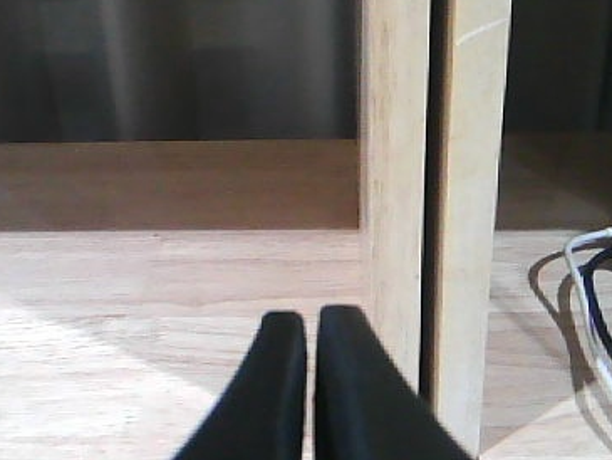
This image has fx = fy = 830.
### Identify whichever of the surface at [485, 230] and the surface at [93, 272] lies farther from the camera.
the surface at [93, 272]

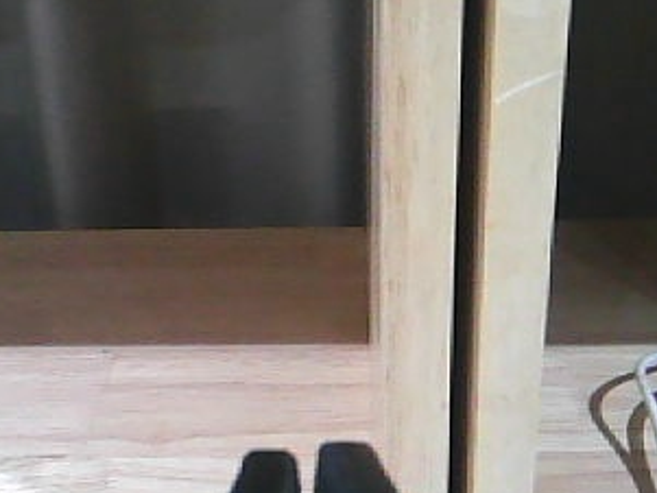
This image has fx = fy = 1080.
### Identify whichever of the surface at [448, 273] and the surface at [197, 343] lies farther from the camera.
the surface at [197, 343]

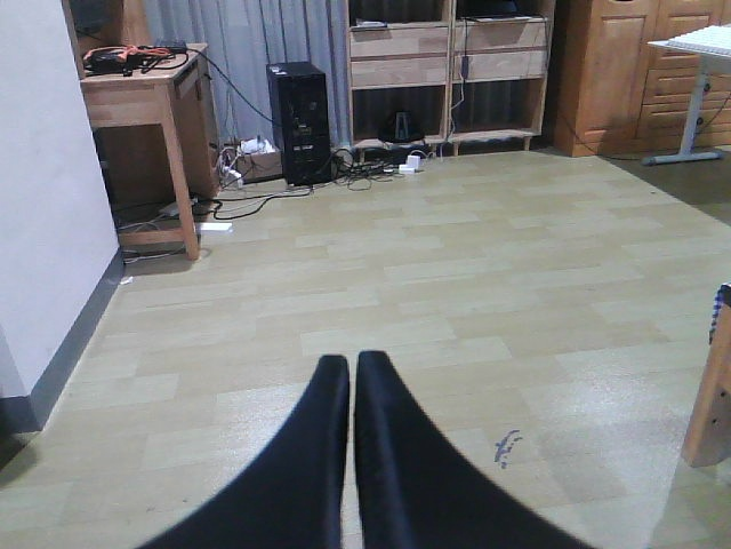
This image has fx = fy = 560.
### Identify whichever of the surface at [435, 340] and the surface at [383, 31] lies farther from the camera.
the surface at [383, 31]

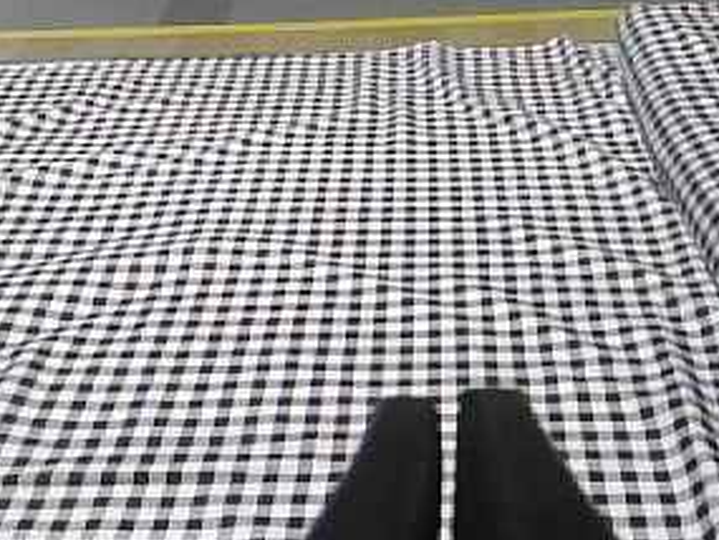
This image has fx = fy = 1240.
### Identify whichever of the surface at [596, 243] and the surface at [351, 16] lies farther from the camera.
the surface at [351, 16]

